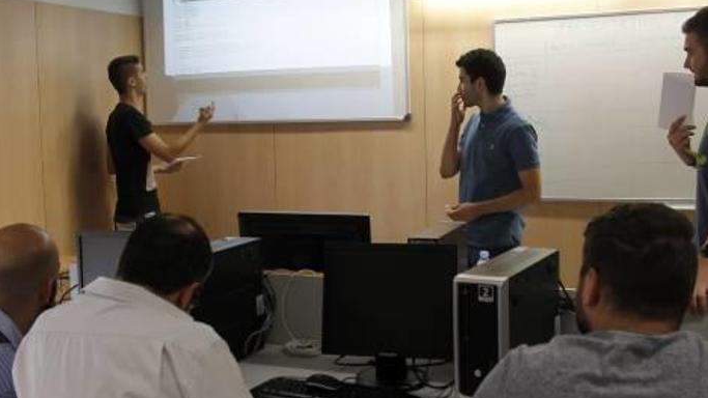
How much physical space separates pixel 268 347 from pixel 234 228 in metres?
2.57

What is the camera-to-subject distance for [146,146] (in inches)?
190

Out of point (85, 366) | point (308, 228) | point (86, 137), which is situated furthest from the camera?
point (86, 137)

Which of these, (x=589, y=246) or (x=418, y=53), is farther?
(x=418, y=53)

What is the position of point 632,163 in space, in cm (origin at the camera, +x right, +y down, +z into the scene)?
(143, -18, 445)

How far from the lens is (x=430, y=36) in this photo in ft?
15.9

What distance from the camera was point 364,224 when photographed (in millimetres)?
2967

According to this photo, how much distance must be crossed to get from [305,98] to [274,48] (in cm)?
37

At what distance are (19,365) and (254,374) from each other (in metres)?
1.00

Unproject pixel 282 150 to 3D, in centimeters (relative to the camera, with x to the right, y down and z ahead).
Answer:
(-44, -29, 533)

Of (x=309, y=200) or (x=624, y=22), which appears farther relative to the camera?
(x=309, y=200)

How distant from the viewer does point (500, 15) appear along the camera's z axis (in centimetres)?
468

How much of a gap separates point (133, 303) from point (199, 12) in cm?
396

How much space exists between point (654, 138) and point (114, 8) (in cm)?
330

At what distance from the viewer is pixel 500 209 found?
365 centimetres

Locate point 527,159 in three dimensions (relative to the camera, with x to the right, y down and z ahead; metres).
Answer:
(0.72, -0.17, 3.62)

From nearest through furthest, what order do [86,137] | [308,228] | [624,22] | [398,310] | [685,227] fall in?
[685,227]
[398,310]
[308,228]
[624,22]
[86,137]

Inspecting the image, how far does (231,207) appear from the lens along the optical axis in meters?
5.50

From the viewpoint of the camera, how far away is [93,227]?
524 cm

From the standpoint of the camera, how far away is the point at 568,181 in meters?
4.60

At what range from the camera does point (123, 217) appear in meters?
4.90

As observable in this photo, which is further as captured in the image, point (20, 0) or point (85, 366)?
point (20, 0)

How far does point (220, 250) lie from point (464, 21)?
254cm
